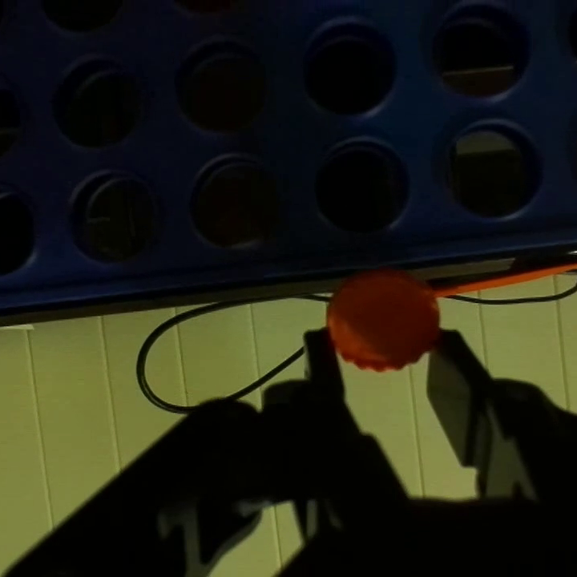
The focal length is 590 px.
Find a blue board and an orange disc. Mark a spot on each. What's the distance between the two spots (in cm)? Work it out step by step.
Blue board: pixel (147, 280), depth ≈ 16.3 cm
Orange disc: pixel (383, 319), depth ≈ 15.9 cm
Offset across the image ≈ 6.5 cm
Depth offset = 16.3 - 15.9 = 0.4 cm
Straight-line distance = √(offset across the image² + depth offset²) = √(6.5² + 0.4²) = 6.5 cm
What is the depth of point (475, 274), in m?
0.378
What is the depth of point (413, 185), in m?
0.156
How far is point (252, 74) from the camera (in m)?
0.164
